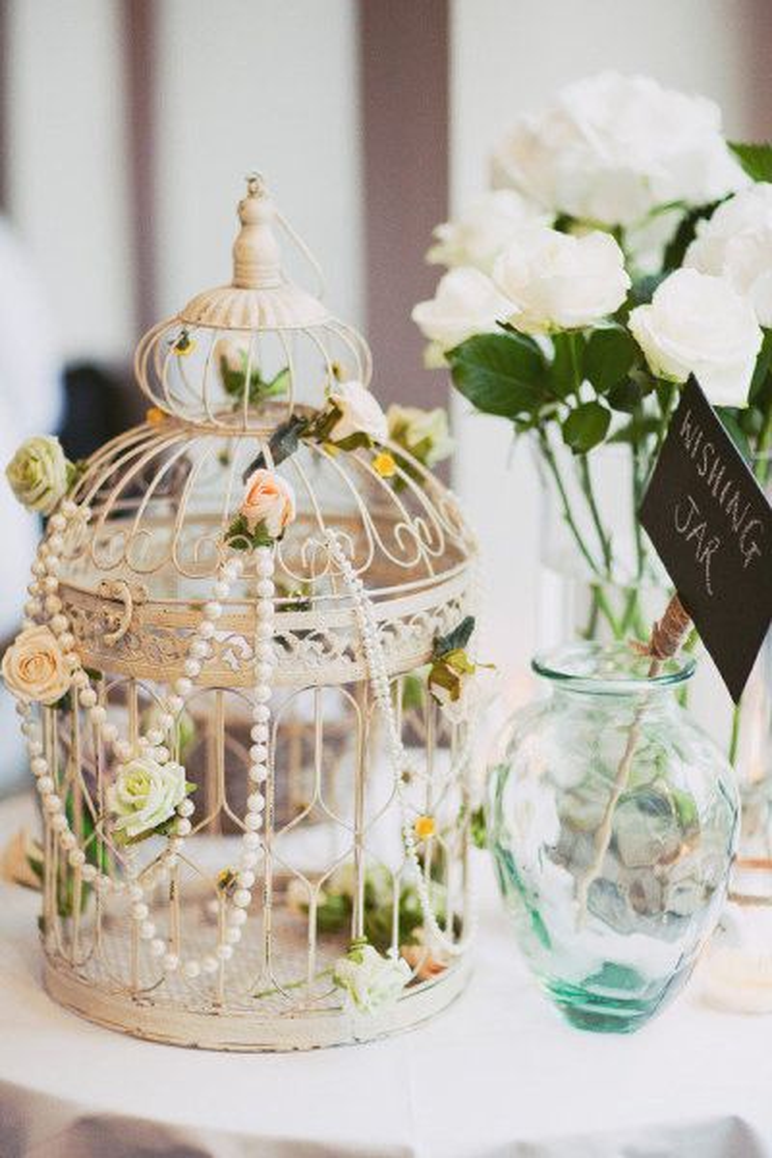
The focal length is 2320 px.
1. What's the physical length of the birdcage base ring?
[A] 48 mm
[B] 196 mm
[C] 97 mm
B
2. What's the physical length of the clear glass vase at column 612, row 832?
[A] 97 mm
[B] 51 mm
[C] 27 mm
[D] 185 mm
D
3. how wide the clear glass vase at column 612, row 832 is?
[A] 119 mm
[B] 193 mm
A
4. What's the distance from my viewpoint to the wooden sign stake?
[A] 2229 mm
[B] 283 mm
[C] 1121 mm
[D] 563 mm
C
